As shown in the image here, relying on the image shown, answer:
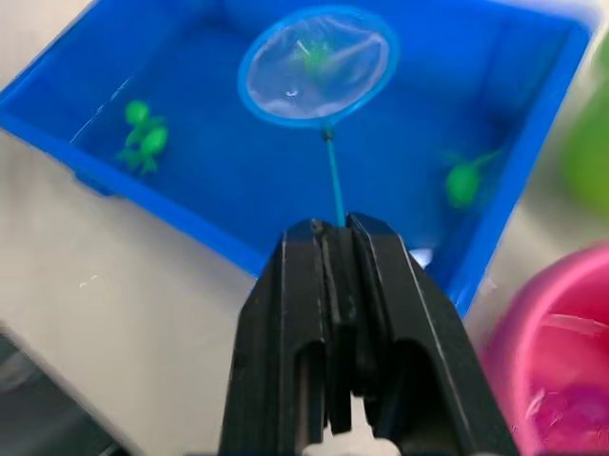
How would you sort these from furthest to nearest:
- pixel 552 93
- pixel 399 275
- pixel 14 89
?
1. pixel 14 89
2. pixel 552 93
3. pixel 399 275

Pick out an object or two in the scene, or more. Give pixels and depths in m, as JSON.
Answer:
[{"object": "green fish", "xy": [314, 53], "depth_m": 0.192}]

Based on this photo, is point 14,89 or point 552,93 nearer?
point 552,93

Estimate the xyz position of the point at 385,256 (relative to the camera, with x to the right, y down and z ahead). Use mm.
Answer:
(15, 6, 68)

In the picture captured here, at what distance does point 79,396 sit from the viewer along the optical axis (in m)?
0.225

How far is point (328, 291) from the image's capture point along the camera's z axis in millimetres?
65

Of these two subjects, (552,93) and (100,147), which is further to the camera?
(100,147)

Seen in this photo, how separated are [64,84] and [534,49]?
31.0 cm

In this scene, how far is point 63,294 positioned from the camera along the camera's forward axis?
0.254 metres

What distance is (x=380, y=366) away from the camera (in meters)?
0.060

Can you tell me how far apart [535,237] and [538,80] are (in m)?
0.088

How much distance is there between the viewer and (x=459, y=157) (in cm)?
22.6

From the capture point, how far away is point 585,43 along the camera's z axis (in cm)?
18.7

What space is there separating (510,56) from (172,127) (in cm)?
23.1

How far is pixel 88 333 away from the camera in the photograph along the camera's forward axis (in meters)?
0.238

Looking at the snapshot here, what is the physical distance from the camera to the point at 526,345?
0.139 meters

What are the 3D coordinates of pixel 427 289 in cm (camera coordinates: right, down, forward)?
(2.1, 1.1, 6.4)

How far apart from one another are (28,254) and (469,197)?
30.6 cm
